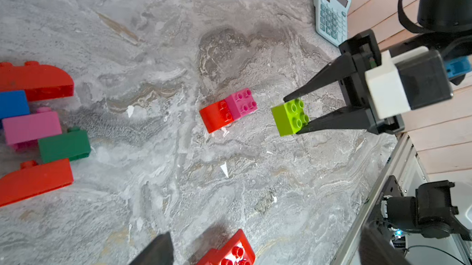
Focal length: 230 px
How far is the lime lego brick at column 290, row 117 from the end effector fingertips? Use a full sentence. Distance from the claw tips to the lime lego brick at column 290, row 117 is estimated at 6.3 inches.
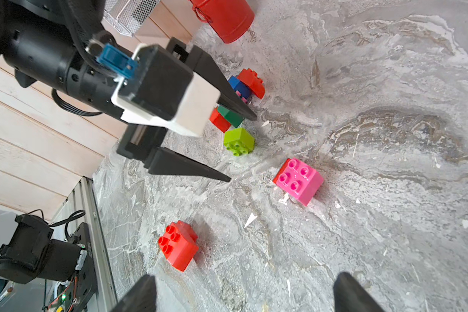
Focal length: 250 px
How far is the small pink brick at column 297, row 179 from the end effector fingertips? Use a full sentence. Distance from the claw tips to the small pink brick at column 297, row 179 is estimated at 6.4 inches.
